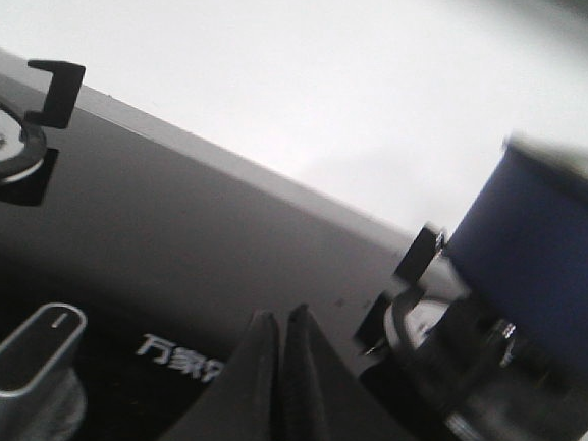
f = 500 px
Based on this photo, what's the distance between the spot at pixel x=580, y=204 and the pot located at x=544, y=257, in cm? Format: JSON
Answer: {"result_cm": 3.3}
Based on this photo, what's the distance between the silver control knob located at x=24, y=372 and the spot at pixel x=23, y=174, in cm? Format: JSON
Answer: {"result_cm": 20.7}
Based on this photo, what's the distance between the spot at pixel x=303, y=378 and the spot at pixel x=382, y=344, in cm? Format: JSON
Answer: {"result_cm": 26.6}
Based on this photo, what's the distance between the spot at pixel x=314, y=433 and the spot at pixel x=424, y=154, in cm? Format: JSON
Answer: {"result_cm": 53.1}
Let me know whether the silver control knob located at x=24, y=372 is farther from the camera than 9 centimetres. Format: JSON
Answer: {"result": true}
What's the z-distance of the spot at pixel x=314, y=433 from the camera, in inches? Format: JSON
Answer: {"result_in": 2.6}
